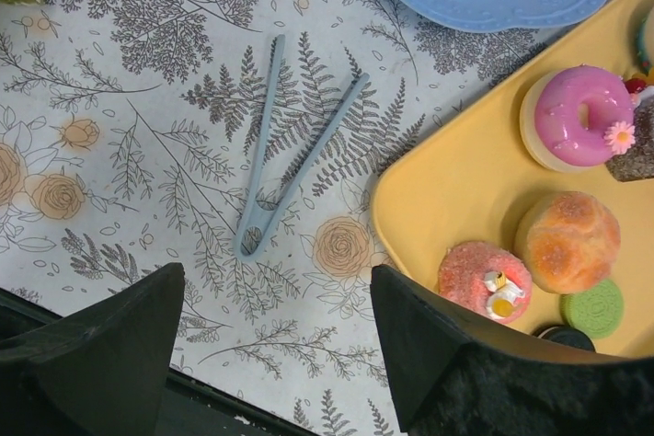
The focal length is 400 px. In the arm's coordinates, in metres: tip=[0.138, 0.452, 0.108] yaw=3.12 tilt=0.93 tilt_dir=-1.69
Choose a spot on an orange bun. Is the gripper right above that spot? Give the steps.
Orange bun: pixel (568, 236)
Going straight down, the gripper lands at: (257, 262)
Error right in the picture ≈ 0.189 m
Error up in the picture ≈ 0.015 m
Picture right, in the arm's axes = (cos(yaw), sin(yaw)) = (cos(3.12), sin(3.12)) = (-1.000, 0.022)
Picture up, in the arm's axes = (-sin(yaw), cos(yaw)) = (-0.022, -1.000)
Move = error right × picture right + error up × picture up = 0.189 × (-1.000, 0.022) + 0.015 × (-0.022, -1.000) = (-0.189, -0.011) m
New position = tip + move = (0.138, 0.452) + (-0.189, -0.011) = (-0.051, 0.441) m
Distance to move = √((-0.189)² + (-0.011)²) = 0.189 m
Lined up (within 0.02 m)? 0.189 ≥ 0.02, so no
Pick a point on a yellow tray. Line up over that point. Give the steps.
Yellow tray: pixel (457, 192)
Going straight down, the gripper lands at: (257, 262)
Error right in the picture ≈ 0.135 m
Error up in the picture ≈ 0.045 m
Picture right, in the arm's axes = (cos(yaw), sin(yaw)) = (cos(3.12), sin(3.12)) = (-1.000, 0.022)
Picture up, in the arm's axes = (-sin(yaw), cos(yaw)) = (-0.022, -1.000)
Move = error right × picture right + error up × picture up = 0.135 × (-1.000, 0.022) + 0.045 × (-0.022, -1.000) = (-0.136, -0.042) m
New position = tip + move = (0.138, 0.452) + (-0.136, -0.042) = (0.002, 0.410) m
Distance to move = √((-0.136)² + (-0.042)²) = 0.142 m
Lined up already (within 0.02 m)? 0.142 ≥ 0.02, so no
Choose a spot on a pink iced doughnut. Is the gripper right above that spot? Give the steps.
Pink iced doughnut: pixel (568, 146)
Going straight down, the gripper lands at: (257, 262)
Error right in the picture ≈ 0.195 m
Error up in the picture ≈ 0.071 m
Picture right, in the arm's axes = (cos(yaw), sin(yaw)) = (cos(3.12), sin(3.12)) = (-1.000, 0.022)
Picture up, in the arm's axes = (-sin(yaw), cos(yaw)) = (-0.022, -1.000)
Move = error right × picture right + error up × picture up = 0.195 × (-1.000, 0.022) + 0.071 × (-0.022, -1.000) = (-0.197, -0.067) m
New position = tip + move = (0.138, 0.452) + (-0.197, -0.067) = (-0.059, 0.385) m
Distance to move = √((-0.197)² + (-0.067)²) = 0.208 m
Lined up (within 0.02 m)? 0.208 ≥ 0.02, so no
